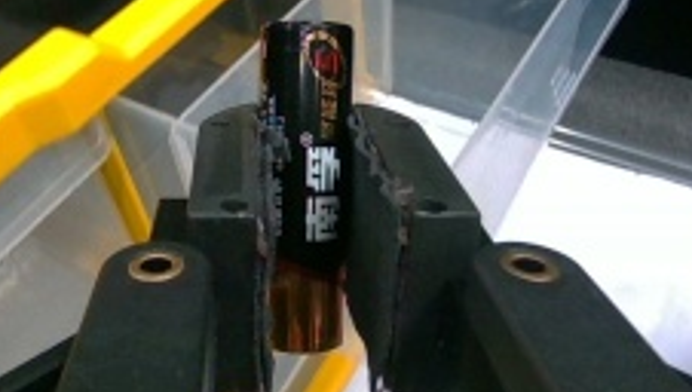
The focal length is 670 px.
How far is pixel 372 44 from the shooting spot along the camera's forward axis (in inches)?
9.94

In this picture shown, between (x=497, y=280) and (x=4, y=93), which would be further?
(x=4, y=93)

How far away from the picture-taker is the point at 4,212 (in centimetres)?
14.8

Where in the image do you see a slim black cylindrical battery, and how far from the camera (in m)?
(313, 176), 0.093 m

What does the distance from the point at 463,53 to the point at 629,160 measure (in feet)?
4.011

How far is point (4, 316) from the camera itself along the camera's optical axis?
177mm

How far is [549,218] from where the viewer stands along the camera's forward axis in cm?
50.8

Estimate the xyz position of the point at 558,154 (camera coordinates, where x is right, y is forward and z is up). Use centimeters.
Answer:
(16.3, 54.8, 3.4)

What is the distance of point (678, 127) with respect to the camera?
1.372 m

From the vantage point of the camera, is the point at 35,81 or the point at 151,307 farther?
the point at 35,81

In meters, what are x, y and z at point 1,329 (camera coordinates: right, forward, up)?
(-0.096, 0.177, -0.038)

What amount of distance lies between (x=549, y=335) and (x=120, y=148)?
14.4 cm

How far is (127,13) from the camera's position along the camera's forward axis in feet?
0.574

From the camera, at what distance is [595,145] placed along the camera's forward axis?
138.2 centimetres

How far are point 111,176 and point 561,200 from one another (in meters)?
0.398

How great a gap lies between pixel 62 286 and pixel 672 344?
0.378 meters

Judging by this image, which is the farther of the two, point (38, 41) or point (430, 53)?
point (430, 53)

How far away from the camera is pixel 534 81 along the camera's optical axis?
0.167 metres
